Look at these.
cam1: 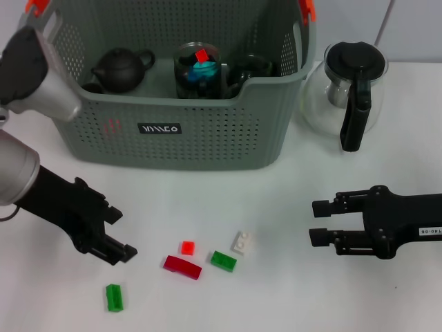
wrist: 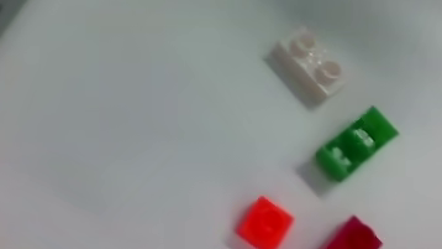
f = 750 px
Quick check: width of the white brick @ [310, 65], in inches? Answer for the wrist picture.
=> 0.7 inches
